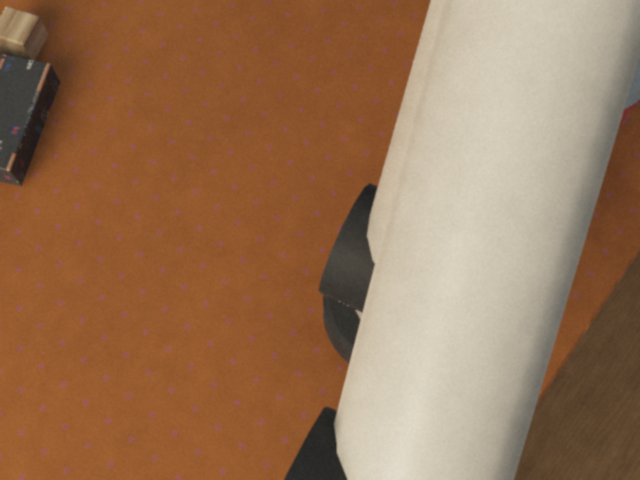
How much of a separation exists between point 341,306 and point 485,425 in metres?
0.324

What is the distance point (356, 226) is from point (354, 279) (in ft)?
0.093

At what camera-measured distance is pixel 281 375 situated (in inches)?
22.11

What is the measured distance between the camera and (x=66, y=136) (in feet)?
2.037

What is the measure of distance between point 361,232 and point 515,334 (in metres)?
0.245

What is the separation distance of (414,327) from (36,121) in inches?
18.11

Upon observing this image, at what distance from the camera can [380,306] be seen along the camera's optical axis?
0.228 meters

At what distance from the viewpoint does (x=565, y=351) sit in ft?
1.866

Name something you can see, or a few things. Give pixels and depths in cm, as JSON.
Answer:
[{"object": "block", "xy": [21, 34], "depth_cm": 62.0}]

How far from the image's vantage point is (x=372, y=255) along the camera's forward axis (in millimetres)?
455

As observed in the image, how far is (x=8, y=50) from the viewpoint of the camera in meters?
0.635

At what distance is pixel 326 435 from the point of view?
24.1cm

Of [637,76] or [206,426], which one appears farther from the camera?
[206,426]

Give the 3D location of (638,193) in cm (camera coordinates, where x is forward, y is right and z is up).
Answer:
(60.9, 22.3, 3.3)

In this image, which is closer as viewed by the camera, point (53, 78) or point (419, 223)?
point (419, 223)

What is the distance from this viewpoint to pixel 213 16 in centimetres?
65.7

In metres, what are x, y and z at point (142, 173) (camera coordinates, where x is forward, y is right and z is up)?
(0.611, -0.125, 0.047)
